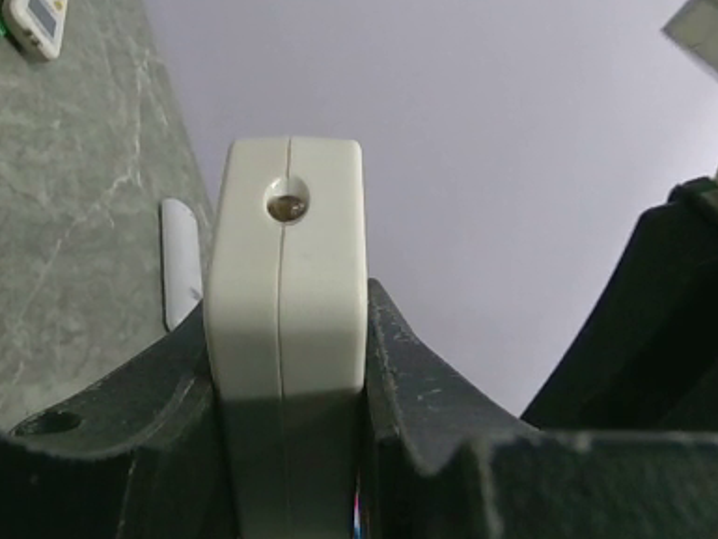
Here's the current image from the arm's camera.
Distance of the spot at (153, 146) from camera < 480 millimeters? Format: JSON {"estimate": false}
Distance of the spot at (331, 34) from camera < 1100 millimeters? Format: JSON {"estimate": true}
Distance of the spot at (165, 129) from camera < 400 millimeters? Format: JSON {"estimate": false}
